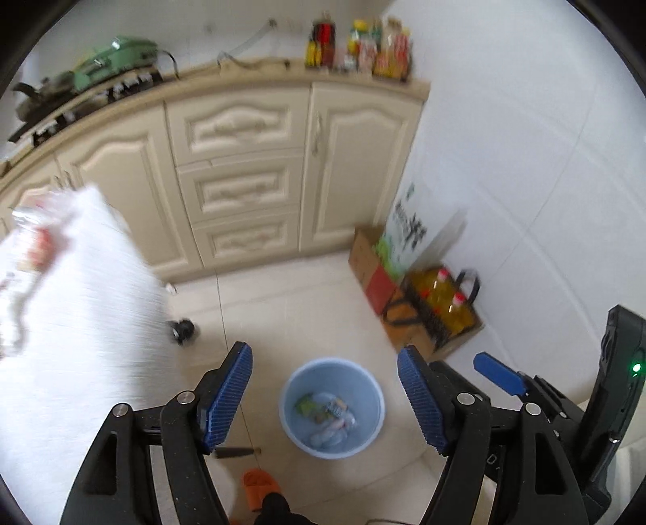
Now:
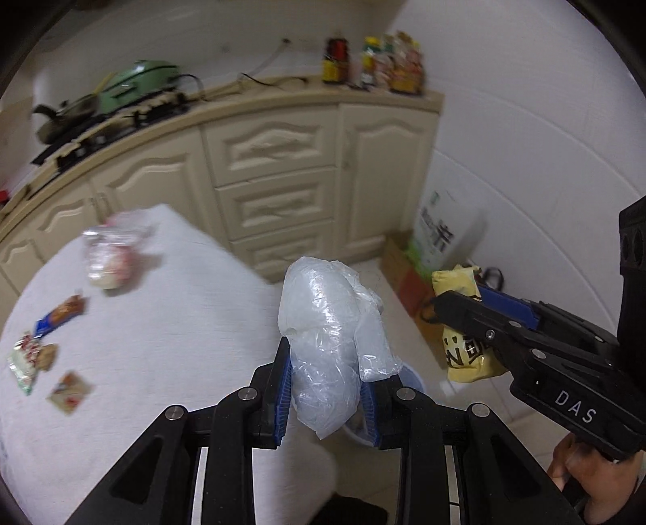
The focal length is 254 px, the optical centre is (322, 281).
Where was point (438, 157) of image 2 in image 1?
[418, 149]
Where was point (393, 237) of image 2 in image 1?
[363, 231]
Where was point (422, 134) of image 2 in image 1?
[403, 123]
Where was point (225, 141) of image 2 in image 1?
[188, 120]
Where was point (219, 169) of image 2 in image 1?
[180, 149]
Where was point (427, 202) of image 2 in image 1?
[402, 195]
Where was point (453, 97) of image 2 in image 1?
[440, 87]
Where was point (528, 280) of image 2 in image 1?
[506, 287]
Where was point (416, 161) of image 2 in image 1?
[394, 151]
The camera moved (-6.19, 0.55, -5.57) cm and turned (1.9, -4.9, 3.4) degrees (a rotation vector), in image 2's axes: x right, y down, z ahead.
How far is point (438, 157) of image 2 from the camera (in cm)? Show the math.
In image 1: (418, 149)
Lens distortion: too large to triangulate
Depth by eye ≈ 80.7 cm
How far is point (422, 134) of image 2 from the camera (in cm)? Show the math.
In image 1: (403, 123)
Lens distortion: too large to triangulate
Depth by eye ≈ 75.7 cm
